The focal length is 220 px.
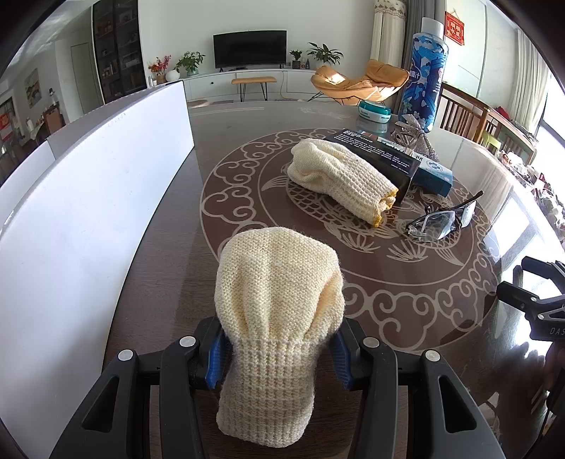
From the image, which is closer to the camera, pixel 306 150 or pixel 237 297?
pixel 237 297

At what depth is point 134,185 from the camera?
0.144 metres

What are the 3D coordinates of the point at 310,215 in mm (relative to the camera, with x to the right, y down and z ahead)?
(29, -25, 182)

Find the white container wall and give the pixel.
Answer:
(88, 219)

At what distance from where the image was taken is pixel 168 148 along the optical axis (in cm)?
19.8

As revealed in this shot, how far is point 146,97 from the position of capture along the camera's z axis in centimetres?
13.5

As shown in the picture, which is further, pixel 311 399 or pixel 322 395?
pixel 322 395

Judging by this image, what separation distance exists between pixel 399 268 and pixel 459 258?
79mm

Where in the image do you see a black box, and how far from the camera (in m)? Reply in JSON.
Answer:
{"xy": [381, 155], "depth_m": 0.190}

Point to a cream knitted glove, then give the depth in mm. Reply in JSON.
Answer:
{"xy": [279, 304], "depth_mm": 83}

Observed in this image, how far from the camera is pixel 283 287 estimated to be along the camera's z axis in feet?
0.280

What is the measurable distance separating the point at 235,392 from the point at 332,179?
16.2cm

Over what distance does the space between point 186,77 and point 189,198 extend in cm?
296.8

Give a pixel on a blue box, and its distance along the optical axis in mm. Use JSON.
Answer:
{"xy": [433, 177], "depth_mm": 200}

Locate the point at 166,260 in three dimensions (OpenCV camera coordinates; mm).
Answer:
(-84, 12, 151)

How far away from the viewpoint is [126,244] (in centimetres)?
13.9

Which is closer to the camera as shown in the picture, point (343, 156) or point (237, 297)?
point (237, 297)

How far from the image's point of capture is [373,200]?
6.36 inches

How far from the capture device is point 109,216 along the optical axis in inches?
4.60

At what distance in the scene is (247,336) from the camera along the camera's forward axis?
0.260 ft

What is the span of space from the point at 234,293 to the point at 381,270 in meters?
0.112
